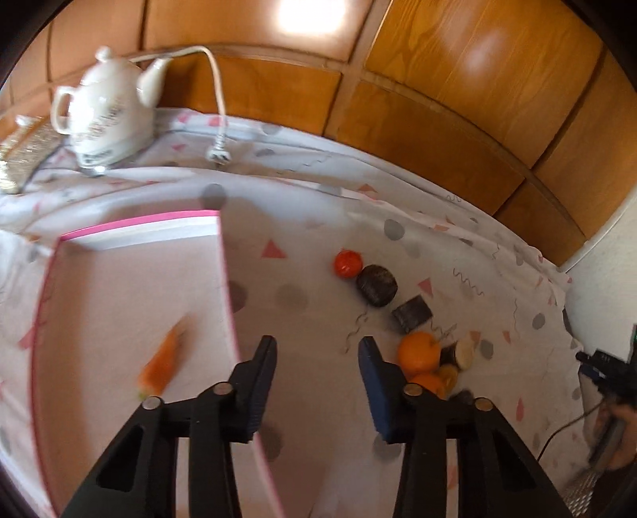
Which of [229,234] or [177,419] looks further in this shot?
[229,234]

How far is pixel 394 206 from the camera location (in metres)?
0.291

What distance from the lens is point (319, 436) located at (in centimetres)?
15.7

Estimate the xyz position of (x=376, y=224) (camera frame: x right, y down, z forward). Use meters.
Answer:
(0.074, -0.066, 0.296)

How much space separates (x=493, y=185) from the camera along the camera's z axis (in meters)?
0.361

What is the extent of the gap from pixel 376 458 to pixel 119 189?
383mm

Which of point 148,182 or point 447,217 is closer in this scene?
point 148,182

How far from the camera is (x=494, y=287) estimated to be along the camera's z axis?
312mm

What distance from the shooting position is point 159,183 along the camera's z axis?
21.6cm

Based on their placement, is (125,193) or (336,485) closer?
(336,485)

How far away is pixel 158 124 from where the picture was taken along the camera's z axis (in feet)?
0.972

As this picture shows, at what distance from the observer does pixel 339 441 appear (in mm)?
158

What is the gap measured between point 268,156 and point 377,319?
27.0 cm

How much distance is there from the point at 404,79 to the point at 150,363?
44.2cm

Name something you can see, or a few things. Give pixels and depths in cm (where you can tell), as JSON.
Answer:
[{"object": "blurred orange carrot", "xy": [161, 365], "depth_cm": 13.6}, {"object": "pink tray", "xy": [218, 255]}]

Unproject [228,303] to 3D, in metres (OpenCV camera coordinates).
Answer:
(-0.062, 0.018, 0.164)

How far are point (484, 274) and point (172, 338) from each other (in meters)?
0.405

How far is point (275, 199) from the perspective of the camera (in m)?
0.258
